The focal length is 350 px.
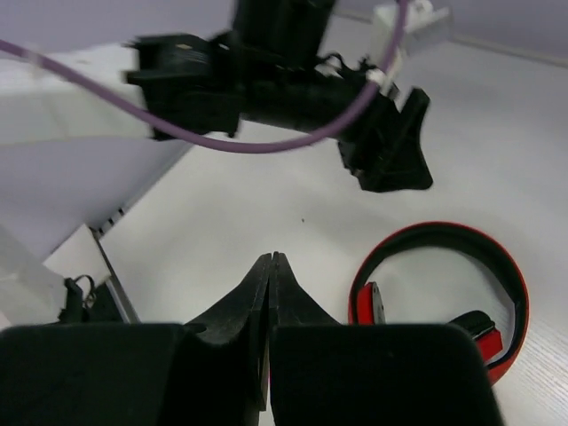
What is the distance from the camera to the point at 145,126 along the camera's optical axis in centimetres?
26.9

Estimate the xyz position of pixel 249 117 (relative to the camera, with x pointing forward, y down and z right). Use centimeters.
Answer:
(29.0, -8.1, -3.0)

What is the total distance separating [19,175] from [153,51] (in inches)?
21.25

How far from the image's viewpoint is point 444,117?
0.520 meters

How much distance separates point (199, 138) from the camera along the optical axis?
25.0cm

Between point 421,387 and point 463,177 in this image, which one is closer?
point 421,387

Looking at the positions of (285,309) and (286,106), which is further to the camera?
(286,106)

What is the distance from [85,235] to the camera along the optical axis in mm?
719

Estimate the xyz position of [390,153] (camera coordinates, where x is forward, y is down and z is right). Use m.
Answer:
(0.297, -0.052, 0.088)

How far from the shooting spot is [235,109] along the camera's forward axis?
0.271 meters

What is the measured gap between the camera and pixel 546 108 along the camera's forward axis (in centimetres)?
46.2

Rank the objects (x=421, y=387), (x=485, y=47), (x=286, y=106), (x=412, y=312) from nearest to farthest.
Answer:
(x=421, y=387), (x=286, y=106), (x=412, y=312), (x=485, y=47)

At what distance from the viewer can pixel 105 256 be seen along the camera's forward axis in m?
0.672

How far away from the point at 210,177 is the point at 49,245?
396 mm

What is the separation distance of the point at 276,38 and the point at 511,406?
387 mm

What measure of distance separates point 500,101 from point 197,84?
447 mm

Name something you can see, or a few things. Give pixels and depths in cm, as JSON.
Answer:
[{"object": "headband", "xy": [444, 232], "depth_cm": 40.6}]

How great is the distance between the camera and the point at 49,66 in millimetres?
239
